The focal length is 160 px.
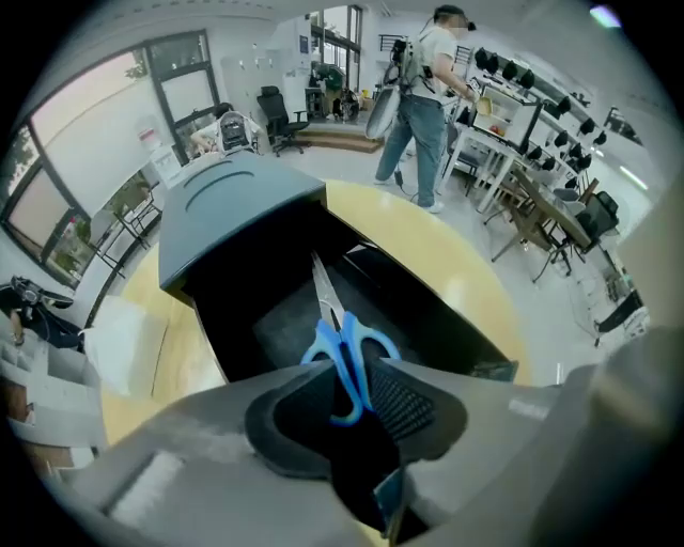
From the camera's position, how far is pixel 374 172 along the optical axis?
68.43 inches

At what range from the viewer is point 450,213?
1391 mm

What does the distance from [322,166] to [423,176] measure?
1283 millimetres

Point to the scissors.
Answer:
(344,347)

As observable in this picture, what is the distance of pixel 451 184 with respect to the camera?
171.2 cm

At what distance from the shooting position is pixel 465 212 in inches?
55.77

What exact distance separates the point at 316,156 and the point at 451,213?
1944 millimetres

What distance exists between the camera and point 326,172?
172.0 cm

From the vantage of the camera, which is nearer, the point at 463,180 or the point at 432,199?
the point at 432,199

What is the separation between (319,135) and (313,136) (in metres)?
0.10

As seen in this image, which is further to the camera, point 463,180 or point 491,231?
point 463,180

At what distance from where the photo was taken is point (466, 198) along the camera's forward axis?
5.144ft

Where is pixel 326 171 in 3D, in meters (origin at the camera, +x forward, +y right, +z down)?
(1.733, -0.221, -1.280)

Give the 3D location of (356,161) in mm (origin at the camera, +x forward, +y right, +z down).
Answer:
(1891, 156, -1555)

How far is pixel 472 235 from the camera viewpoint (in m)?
1.24

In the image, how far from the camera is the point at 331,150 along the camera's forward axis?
2129mm

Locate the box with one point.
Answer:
[230, 198]

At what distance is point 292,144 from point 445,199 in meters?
2.45

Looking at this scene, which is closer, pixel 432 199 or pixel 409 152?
pixel 432 199
